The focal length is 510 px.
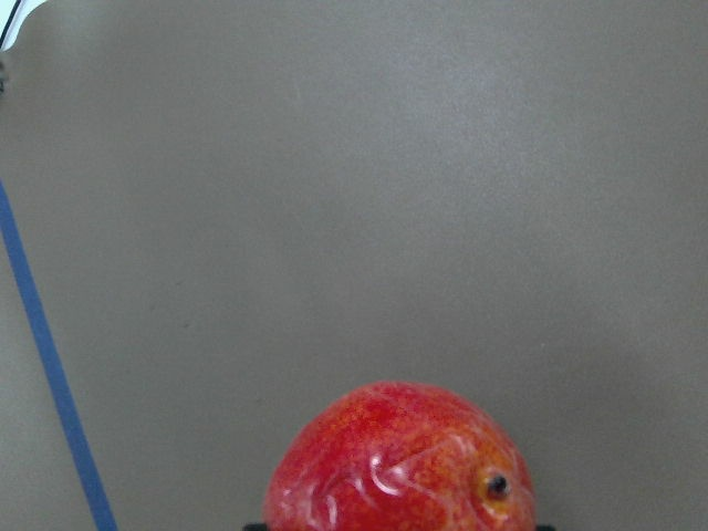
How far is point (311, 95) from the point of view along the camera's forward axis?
0.239 metres

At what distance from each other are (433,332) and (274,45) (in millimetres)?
159

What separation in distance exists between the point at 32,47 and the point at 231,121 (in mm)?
150

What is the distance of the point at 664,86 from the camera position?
0.198 m

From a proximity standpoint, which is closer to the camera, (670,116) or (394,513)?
(394,513)

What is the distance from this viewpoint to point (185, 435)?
0.715 feet

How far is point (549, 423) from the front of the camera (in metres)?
0.182

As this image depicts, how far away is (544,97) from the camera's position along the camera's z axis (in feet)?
0.690

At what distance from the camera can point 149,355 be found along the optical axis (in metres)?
0.232

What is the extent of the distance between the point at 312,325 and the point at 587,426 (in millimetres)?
110

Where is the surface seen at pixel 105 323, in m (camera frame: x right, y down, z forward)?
(-0.118, 0.028, 0.242)

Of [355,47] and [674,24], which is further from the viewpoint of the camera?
[355,47]

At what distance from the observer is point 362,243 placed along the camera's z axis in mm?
216

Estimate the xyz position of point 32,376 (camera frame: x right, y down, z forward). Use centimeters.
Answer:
(-15.6, 5.5, 24.6)

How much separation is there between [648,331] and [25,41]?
35.7 cm

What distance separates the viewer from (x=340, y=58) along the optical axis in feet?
0.786

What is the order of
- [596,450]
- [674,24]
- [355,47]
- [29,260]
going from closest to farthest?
[596,450]
[674,24]
[355,47]
[29,260]

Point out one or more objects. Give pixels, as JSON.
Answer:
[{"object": "red-orange pomegranate", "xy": [401, 462]}]
